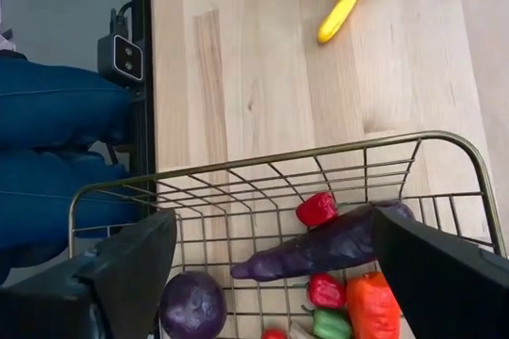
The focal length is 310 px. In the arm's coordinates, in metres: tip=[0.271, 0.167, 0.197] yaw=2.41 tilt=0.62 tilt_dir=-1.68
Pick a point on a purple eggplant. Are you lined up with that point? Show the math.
Purple eggplant: pixel (331, 247)
Where the gripper would land if it went straight down: (335, 214)
Offset right in the picture ≈ -0.001 m
Offset up in the picture ≈ -0.027 m
Picture right, in the arm's axes = (cos(yaw), sin(yaw)) = (cos(2.41), sin(2.41)) = (-0.744, 0.668)
Picture up, in the arm's axes = (-sin(yaw), cos(yaw)) = (-0.668, -0.744)
Move = offset right · picture right + offset up · picture up = -0.001 · (-0.744, 0.668) + (-0.027) · (-0.668, -0.744) = (0.019, 0.019) m
Goal = tip + move = (0.271, 0.167) + (0.019, 0.019) = (0.290, 0.186) m
Distance to move = √(0.019² + 0.019²) = 0.027 m
Lined up (within 0.02 m)? 0.027 ≥ 0.02, so no
